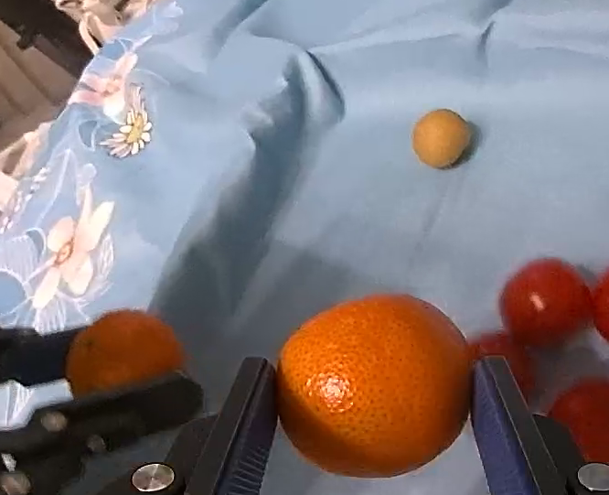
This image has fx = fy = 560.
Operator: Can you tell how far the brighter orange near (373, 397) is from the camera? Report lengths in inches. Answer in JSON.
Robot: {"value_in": 4}
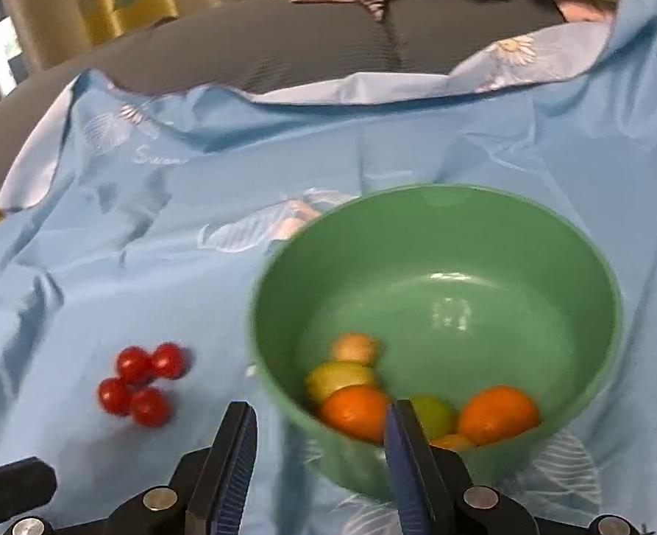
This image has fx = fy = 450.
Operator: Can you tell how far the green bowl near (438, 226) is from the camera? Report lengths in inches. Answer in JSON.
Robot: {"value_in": 13}
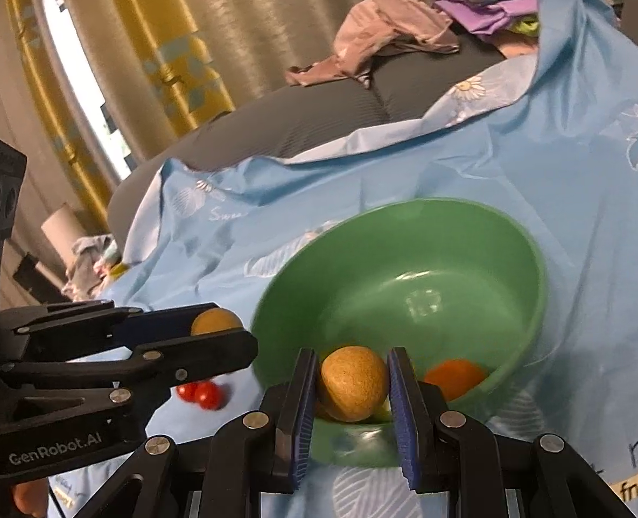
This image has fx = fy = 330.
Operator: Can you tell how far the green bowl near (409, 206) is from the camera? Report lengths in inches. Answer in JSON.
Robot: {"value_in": 11}
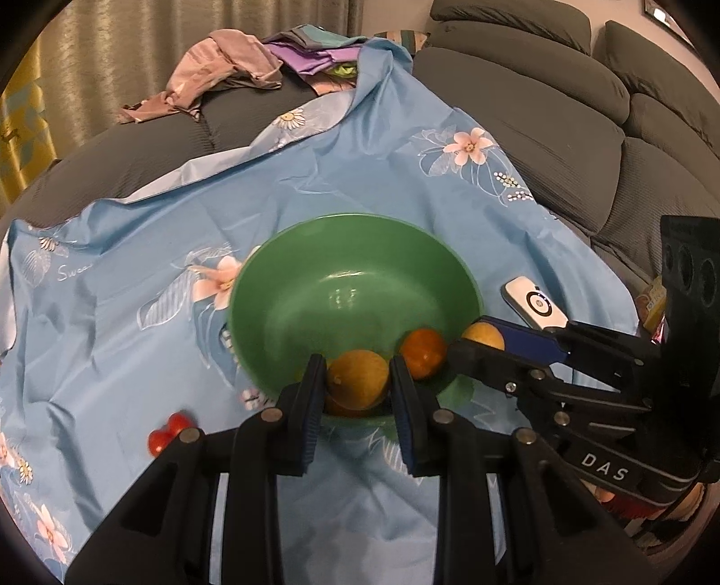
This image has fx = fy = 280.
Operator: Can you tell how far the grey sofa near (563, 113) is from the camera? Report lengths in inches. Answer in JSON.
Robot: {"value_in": 18}
